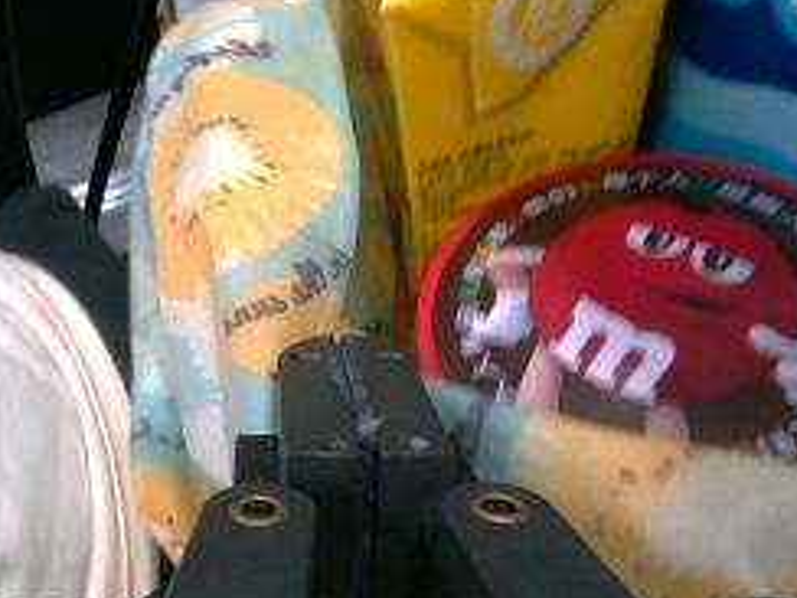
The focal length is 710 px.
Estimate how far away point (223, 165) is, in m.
0.128
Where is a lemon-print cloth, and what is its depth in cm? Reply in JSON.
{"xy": [236, 207], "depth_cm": 12.5}
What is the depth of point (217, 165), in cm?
12.9
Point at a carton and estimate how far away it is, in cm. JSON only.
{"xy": [514, 60], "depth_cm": 10.2}
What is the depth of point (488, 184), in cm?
12.0
